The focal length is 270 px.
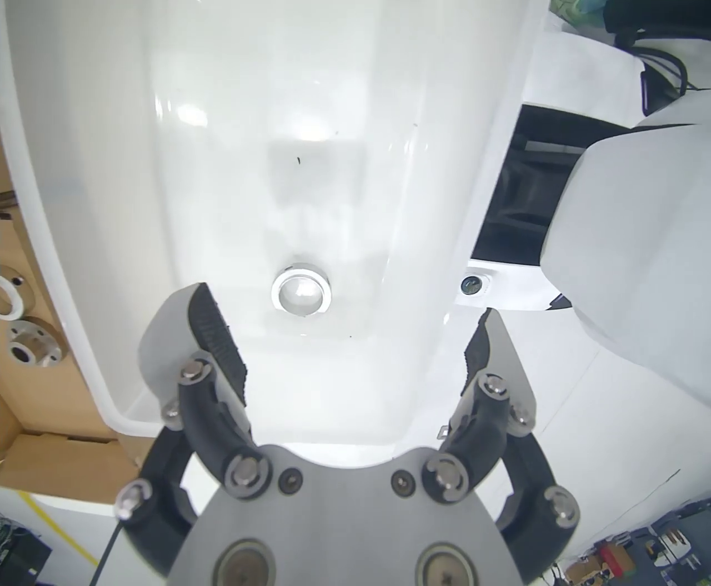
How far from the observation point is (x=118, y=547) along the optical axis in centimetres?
54.2

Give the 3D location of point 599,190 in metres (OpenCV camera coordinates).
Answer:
(0.220, -0.093, 0.216)

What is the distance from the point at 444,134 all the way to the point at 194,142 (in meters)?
0.172

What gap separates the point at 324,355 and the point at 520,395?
7.98 inches

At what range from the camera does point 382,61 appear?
0.526 ft

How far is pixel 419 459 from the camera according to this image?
6.3cm

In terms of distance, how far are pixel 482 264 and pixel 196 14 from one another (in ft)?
1.944

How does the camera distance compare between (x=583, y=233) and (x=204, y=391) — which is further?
(x=583, y=233)

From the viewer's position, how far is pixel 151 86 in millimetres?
156

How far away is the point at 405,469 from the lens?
0.062 meters

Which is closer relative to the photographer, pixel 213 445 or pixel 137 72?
pixel 213 445

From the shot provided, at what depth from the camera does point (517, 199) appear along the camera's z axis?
0.571 metres

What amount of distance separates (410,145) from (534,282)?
61.0 centimetres

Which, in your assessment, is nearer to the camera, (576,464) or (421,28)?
(421,28)

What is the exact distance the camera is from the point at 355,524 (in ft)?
0.170

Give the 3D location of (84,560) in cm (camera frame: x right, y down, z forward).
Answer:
(-237.5, 239.0, 202.7)

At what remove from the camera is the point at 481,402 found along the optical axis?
7.6cm

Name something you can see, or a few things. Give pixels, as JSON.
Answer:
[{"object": "clear tray", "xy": [83, 277]}, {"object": "metal ring", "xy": [301, 291]}]
